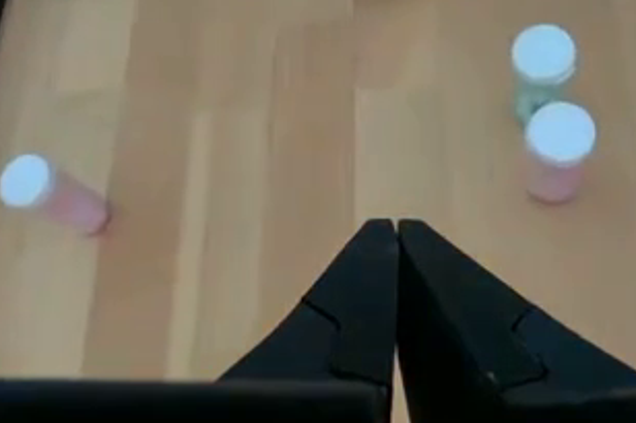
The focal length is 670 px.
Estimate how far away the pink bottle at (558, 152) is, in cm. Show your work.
Actual size ≈ 2.5 cm
Edges: (527, 152), (591, 152)
Apparent size = 591 - 527 = 64 px
Distance = focal length · actual size / apparent size = 670 · 2.5 / 64 = 26.2 cm
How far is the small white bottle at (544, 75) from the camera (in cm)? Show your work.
Actual size ≈ 2.4 cm
Edges: (515, 75), (573, 75)
Apparent size = 573 - 515 = 58 px
Distance = focal length · actual size / apparent size = 670 · 2.4 / 58 = 27.7 cm
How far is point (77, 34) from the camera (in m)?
0.428
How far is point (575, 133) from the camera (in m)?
0.268
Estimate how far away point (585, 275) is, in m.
0.304
